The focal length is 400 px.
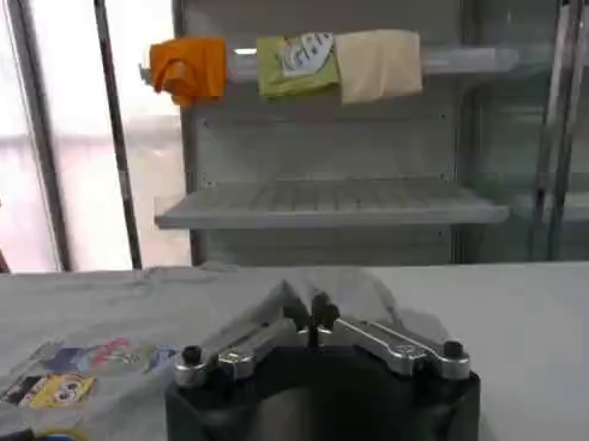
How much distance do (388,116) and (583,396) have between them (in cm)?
114.4

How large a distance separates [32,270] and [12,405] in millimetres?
1857

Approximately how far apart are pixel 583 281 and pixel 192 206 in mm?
924

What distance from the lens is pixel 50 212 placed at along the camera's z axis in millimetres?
1710

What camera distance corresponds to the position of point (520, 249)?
38.06 inches

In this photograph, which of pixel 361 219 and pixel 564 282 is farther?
pixel 361 219

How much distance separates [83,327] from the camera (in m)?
0.362

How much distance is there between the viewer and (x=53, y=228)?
5.679 ft

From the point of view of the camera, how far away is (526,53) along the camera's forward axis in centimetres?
90.1

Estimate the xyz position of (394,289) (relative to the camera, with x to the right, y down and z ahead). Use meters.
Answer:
(0.105, 0.073, 0.417)

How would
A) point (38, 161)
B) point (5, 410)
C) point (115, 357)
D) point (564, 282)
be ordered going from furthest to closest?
1. point (38, 161)
2. point (564, 282)
3. point (115, 357)
4. point (5, 410)

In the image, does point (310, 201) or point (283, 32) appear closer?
point (310, 201)

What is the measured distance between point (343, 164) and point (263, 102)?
0.335 m

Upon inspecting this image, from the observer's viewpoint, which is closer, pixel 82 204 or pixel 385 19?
pixel 385 19

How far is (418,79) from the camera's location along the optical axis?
0.915 metres

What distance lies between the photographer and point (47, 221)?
1.741 m

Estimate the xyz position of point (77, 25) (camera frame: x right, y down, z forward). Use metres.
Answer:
(-0.829, -0.743, 1.528)

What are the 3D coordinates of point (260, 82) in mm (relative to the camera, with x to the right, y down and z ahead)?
(-78, -321, 930)

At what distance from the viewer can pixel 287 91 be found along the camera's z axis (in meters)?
0.924

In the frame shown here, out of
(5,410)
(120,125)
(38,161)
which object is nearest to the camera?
(5,410)

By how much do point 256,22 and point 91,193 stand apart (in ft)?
3.235

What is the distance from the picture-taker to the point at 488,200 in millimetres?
1044

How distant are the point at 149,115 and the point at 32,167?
1.960 ft
